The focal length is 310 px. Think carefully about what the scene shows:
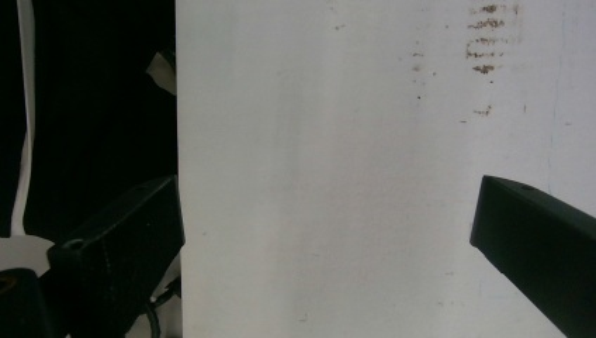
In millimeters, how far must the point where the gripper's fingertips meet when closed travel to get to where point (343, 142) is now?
134

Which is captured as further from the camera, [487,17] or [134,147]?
[134,147]

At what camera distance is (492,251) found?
8.8 cm

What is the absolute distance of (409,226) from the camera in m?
0.251

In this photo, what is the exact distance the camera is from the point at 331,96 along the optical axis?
0.236 meters

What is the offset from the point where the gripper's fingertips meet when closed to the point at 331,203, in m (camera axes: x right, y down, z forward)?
(0.018, 0.021, 0.133)

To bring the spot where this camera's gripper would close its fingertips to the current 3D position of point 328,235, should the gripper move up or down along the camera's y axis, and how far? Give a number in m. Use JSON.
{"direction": "down", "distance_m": 0.048}

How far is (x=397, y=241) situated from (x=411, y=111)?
106mm

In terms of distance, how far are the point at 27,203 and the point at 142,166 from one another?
0.368 ft

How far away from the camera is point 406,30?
23.3cm

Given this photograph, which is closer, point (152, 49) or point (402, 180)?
point (402, 180)

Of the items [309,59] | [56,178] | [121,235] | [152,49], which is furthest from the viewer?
[152,49]

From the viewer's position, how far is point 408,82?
9.36 inches

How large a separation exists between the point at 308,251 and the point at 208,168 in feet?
0.341

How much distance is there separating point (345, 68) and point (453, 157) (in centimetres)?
11.3

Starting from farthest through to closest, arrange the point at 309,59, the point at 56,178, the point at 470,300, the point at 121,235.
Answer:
the point at 56,178
the point at 470,300
the point at 309,59
the point at 121,235

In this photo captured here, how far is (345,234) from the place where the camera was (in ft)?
0.817

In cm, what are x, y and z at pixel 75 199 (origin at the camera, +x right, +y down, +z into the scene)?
(-22.6, 3.1, 30.9)

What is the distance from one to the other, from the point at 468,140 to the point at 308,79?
0.138 m

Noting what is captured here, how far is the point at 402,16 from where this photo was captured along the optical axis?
23.2 cm

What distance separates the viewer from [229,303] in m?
0.251

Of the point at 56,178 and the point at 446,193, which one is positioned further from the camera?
the point at 56,178

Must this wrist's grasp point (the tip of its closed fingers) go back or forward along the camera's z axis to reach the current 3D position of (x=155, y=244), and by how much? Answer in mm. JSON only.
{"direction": "back", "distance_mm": 34}

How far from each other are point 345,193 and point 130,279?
192mm

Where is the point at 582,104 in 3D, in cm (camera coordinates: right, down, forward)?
(23.0, -5.1, 24.5)

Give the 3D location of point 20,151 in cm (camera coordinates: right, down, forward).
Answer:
(-25.3, -1.6, 27.7)

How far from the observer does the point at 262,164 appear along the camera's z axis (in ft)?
0.787
